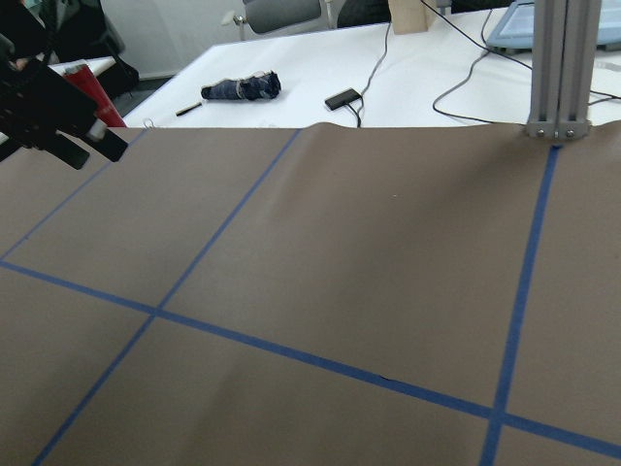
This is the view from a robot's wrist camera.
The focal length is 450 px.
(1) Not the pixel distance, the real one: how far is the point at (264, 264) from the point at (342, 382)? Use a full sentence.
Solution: From the point at (264, 264) to the point at (342, 382) it is 19.8 centimetres.
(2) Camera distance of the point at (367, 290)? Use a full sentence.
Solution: From the viewpoint of this photo, the point at (367, 290) is 48.8 centimetres away.
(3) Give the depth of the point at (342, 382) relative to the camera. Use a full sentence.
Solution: The camera's distance to the point at (342, 382) comes out to 42.0 centimetres.
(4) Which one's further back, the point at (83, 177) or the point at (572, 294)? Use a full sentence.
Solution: Looking at the point at (83, 177) and the point at (572, 294), the one further back is the point at (83, 177).
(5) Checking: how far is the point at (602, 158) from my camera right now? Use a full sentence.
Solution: Relative to the camera, the point at (602, 158) sits at a depth of 52.1 centimetres.
